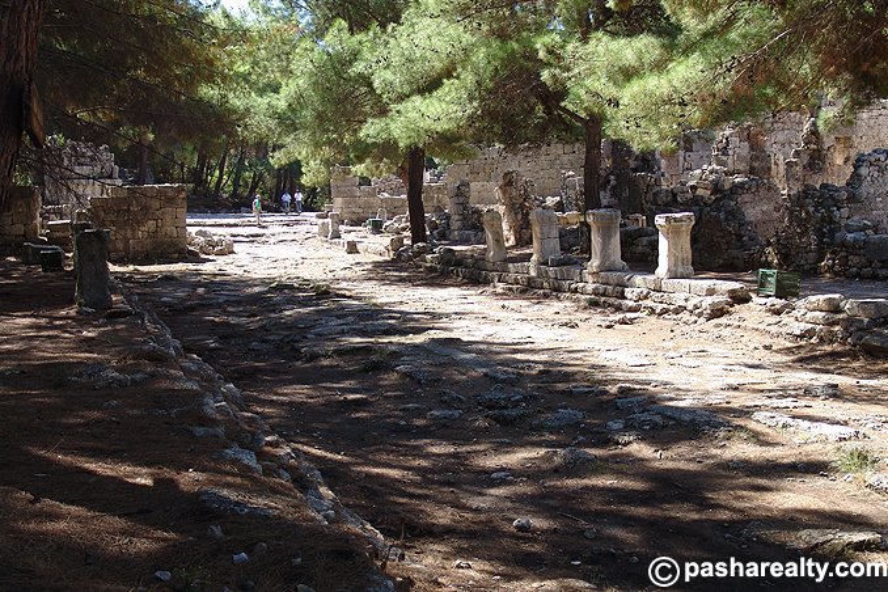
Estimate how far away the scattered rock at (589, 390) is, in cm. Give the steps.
Edges: (564, 390), (607, 390)
True span ≈ 38.3 cm
Span in pixels = 607 − 564 = 43 px
Focal length ≈ 920 px
Distance = focal length × true span / span in pixels = 920 × 38.3 / 43 = 819.4 cm
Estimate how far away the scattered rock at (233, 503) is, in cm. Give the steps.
Edges: (198, 494), (274, 516)
True span ≈ 35.6 cm
Span in pixels = √((274 − 198)² + (516 − 494)²) = 79 px
Distance = focal length × true span / span in pixels = 920 × 35.6 / 79 = 414.6 cm
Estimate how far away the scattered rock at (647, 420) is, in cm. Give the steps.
Edges: (626, 424), (664, 419)
True span ≈ 28.6 cm
Span in pixels = √((664 − 626)² + (424 − 419)²) = 38 px
Distance = focal length × true span / span in pixels = 920 × 28.6 / 38 = 692.4 cm
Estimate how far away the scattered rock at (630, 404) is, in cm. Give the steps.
Edges: (614, 404), (647, 401)
True span ≈ 27.1 cm
Span in pixels = √((647 − 614)² + (404 − 401)²) = 33 px
Distance = focal length × true span / span in pixels = 920 × 27.1 / 33 = 755.5 cm
